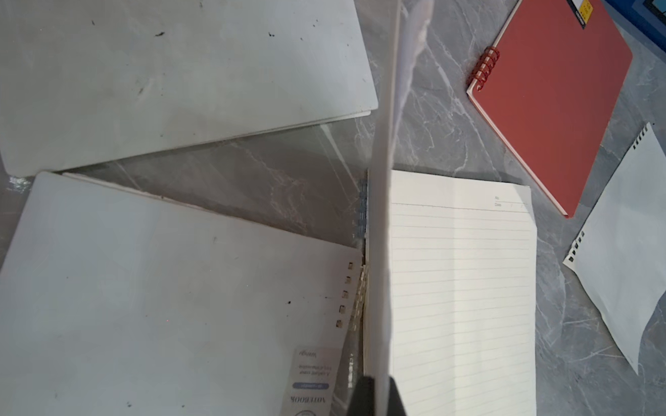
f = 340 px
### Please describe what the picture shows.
The picture shows several notebooks, including an open one, and a loose sheet of paper spread across a grey, veined surface.

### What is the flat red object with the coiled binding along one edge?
It is a spiral-bound notebook.

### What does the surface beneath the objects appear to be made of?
It appears to be made of grey marble or a similar veined stone.

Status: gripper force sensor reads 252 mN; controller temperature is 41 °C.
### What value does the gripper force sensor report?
The gripper force sensor reports 252 mN.

### Let me know the depth of the cream lined page at 462,314. Give it in centimetres. A rough figure will do. Format: JSON
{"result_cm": 29}

